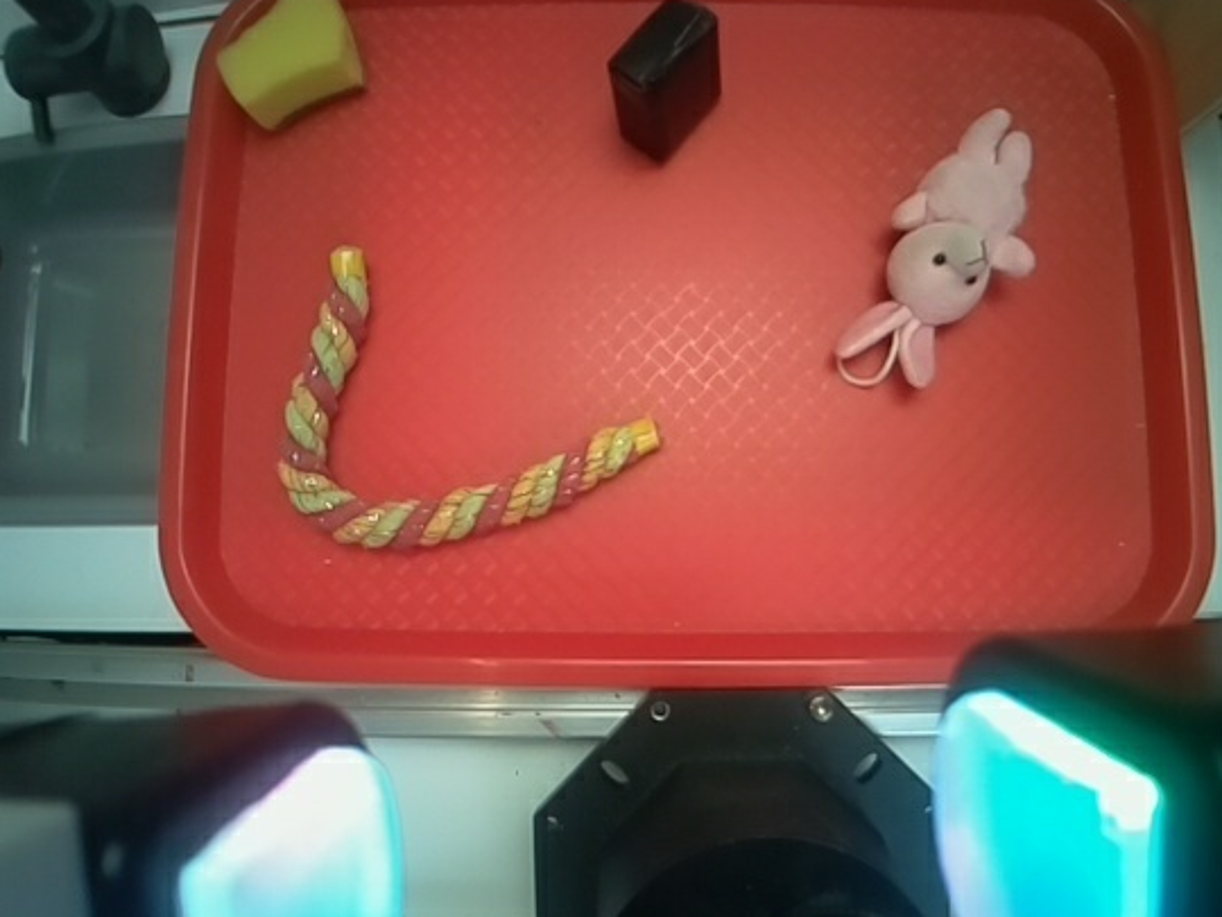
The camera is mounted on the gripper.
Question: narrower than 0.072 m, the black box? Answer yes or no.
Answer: yes

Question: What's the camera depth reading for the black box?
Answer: 0.254 m

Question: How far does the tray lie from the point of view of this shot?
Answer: 0.275 m

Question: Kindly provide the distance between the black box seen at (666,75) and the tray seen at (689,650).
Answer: 0.204 m

